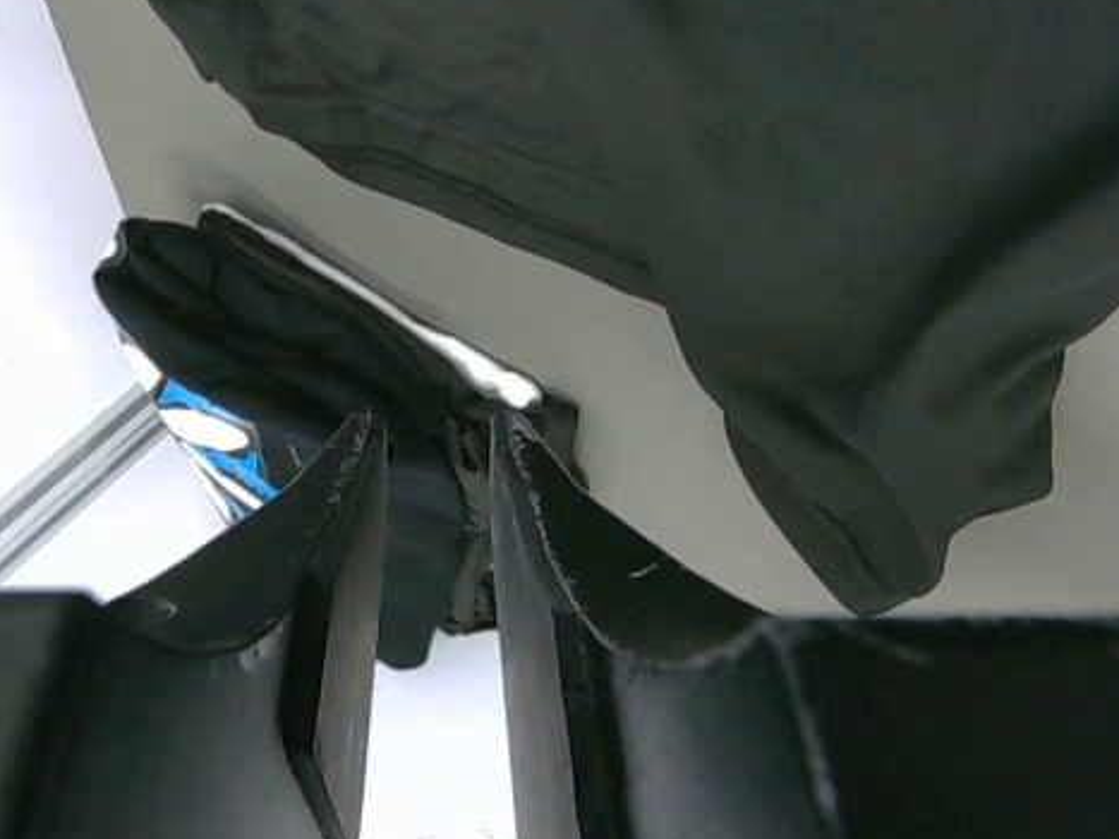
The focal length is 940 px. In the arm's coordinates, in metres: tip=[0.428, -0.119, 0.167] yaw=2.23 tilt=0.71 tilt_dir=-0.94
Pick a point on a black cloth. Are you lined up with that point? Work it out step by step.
Black cloth: pixel (830, 80)
Spot straight below the gripper: (833, 52)
Offset right in the image ≈ 0.002 m
Offset up in the image ≈ -0.007 m
Image right, in the arm's axes = (cos(yaw), sin(yaw)) = (cos(2.23), sin(2.23)) = (-0.612, 0.790)
Image up, in the arm's axes = (-sin(yaw), cos(yaw)) = (-0.790, -0.612)
Move = offset right * image right + offset up * image up = 0.002 * (-0.612, 0.790) + (-0.007) * (-0.790, -0.612) = (0.004, 0.006) m
Goal = tip + move = (0.428, -0.119) + (0.004, 0.006) = (0.432, -0.113) m
Distance to move = sqrt(0.004^2 + 0.006^2) = 0.007 m
Lined up (within 0.02 m)? 0.007 < 0.02, so yes
